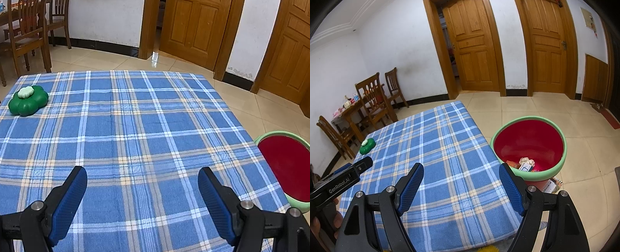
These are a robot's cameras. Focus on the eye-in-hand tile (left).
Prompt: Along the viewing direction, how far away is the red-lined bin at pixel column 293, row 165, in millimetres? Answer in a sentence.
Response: From where the picture was taken, the red-lined bin at pixel column 293, row 165 is about 429 mm away.

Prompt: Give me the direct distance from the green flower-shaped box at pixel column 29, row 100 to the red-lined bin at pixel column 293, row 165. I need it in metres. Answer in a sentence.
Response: The distance from the green flower-shaped box at pixel column 29, row 100 to the red-lined bin at pixel column 293, row 165 is 0.722 m.

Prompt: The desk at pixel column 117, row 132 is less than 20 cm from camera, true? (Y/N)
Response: N

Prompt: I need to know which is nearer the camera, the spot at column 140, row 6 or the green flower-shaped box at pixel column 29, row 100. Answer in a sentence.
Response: Looking at the spot at column 140, row 6 and the green flower-shaped box at pixel column 29, row 100, the camera sits closer to the green flower-shaped box at pixel column 29, row 100.

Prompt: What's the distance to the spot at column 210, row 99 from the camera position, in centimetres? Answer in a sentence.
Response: The depth of the spot at column 210, row 99 is 43.7 cm.

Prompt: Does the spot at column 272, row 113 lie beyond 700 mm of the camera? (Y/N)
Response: Y

